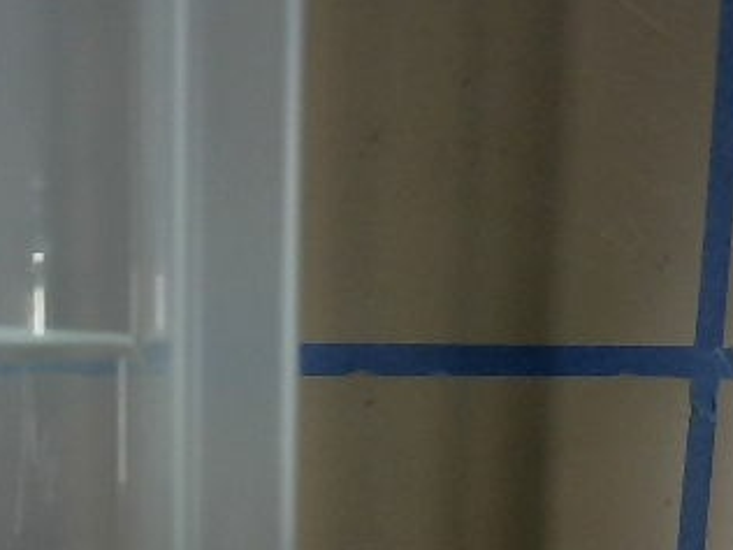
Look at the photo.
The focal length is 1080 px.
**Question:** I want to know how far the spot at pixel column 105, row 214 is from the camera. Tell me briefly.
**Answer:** The spot at pixel column 105, row 214 sits about 30.0 centimetres away.

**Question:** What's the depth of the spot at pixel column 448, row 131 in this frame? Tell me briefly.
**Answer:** 32.4 centimetres or so.

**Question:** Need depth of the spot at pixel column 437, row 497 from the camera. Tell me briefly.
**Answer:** That's 33.3 centimetres.

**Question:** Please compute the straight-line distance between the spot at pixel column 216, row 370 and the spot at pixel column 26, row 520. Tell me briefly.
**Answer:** I get 7.0 centimetres.

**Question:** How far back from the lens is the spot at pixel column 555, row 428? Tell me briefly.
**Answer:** Its depth is about 34.1 centimetres.

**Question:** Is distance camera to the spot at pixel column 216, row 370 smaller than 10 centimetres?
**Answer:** No

